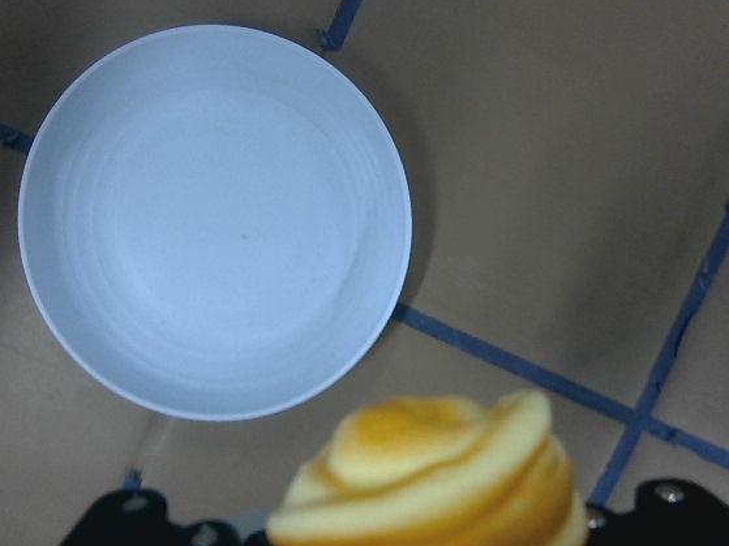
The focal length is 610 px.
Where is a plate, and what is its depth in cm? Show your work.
Pixel: (217, 222)
Edges: (18, 222), (411, 222)
Size in pixels = 411 - 18 = 393 px
Real size ≈ 19.7 cm
Depth = focal length * real size / size in pixels = 610 * 19.7 / 393 = 30.6 cm
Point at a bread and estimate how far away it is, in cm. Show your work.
Pixel: (440, 476)
Edges: (296, 474), (573, 474)
Size in pixels = 573 - 296 = 277 px
Real size ≈ 5.9 cm
Depth = focal length * real size / size in pixels = 610 * 5.9 / 277 = 13.0 cm
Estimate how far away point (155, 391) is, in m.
0.320
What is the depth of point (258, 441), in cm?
34.3
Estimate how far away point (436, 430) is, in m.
0.131
